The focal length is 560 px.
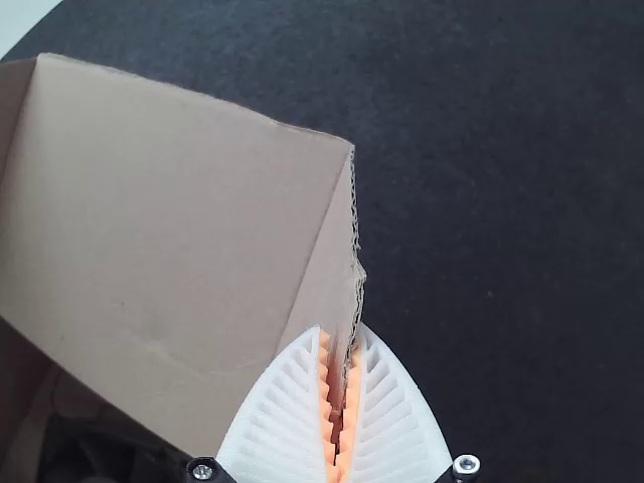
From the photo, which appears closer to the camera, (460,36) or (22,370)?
(22,370)

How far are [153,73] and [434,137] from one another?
0.766ft

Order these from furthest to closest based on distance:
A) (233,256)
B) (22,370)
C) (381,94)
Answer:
(381,94), (22,370), (233,256)

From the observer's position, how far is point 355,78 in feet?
1.345

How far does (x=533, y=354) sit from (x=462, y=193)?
11.6cm

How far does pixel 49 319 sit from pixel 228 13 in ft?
1.145

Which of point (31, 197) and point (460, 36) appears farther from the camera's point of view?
point (460, 36)

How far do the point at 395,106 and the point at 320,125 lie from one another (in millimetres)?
58

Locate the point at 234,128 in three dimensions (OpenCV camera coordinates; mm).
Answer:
(-33, -43, 185)

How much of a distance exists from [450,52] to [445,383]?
0.271 meters

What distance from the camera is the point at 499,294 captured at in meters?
0.317

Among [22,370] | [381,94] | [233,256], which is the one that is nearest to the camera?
[233,256]

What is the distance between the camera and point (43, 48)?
18.48 inches

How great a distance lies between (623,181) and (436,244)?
0.518 feet

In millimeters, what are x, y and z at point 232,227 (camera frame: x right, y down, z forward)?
(-32, -9, 185)

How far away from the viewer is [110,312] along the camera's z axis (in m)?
0.200

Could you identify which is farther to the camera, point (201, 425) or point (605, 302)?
point (605, 302)

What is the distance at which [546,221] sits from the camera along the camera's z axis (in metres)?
0.338

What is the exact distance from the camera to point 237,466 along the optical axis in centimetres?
10.0

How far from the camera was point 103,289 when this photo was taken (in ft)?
0.661

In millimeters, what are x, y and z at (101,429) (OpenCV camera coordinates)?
(-120, 93, 255)

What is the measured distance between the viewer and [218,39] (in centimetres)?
43.5

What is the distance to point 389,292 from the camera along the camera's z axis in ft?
1.062
